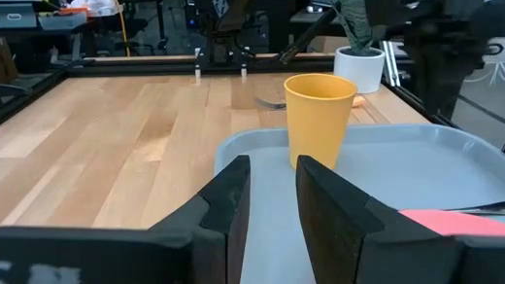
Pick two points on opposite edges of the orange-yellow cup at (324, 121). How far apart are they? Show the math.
Real size: about 6.7 cm
Opposite edges: (287, 121), (347, 121)
Size in pixels = 347 - 287 = 60 px
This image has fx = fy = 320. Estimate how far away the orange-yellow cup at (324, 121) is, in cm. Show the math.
Distance from the camera = focal length * real size / size in pixels = 320 * 6.7 / 60 = 35.7 cm
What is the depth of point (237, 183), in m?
0.081
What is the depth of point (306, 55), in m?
0.858
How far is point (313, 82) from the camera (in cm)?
40.0
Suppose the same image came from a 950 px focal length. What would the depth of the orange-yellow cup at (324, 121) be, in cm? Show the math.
Distance from the camera = focal length * real size / size in pixels = 950 * 6.7 / 60 = 106.1 cm
